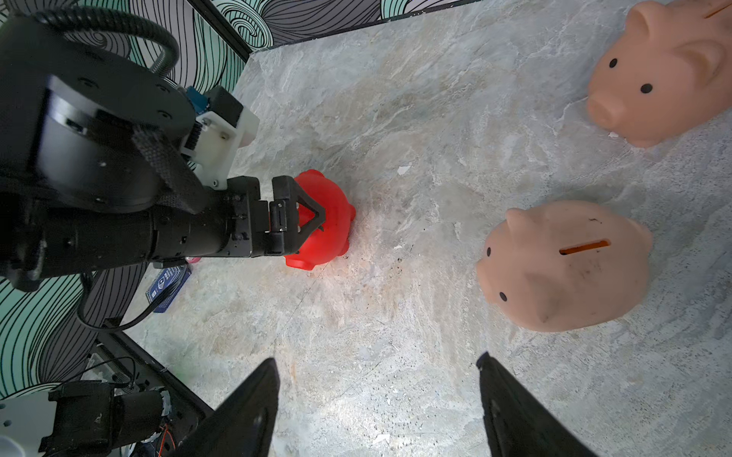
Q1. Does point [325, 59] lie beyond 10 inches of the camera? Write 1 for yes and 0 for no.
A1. 1

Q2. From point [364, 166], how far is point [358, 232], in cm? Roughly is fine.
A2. ~11 centimetres

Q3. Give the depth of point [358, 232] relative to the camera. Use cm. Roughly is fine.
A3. ~38 centimetres

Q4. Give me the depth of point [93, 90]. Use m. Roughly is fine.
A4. ~0.12 metres

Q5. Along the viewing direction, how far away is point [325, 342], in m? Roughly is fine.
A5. ~0.35 metres

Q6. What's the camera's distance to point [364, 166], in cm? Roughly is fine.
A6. ~42 centimetres

